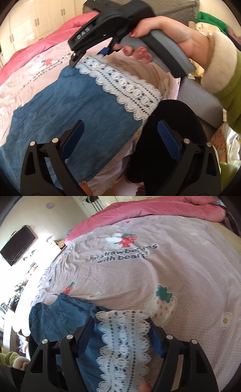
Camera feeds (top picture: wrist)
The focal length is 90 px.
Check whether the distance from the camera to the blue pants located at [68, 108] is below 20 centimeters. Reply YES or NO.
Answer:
YES
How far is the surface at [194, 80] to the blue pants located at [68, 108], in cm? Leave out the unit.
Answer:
72.3
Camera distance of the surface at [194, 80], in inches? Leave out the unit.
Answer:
19.4
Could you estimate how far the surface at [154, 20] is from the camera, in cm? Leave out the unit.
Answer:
8.7
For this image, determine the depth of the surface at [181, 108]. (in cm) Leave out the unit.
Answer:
17.2
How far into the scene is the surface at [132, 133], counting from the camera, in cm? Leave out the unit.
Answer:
13.3
